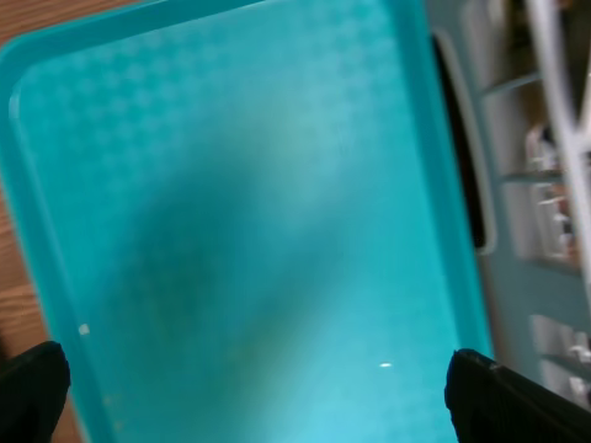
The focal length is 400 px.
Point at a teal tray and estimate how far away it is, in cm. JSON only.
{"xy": [223, 154], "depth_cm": 28.3}
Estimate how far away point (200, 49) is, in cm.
27.4
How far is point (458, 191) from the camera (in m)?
0.273
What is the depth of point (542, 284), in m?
0.231
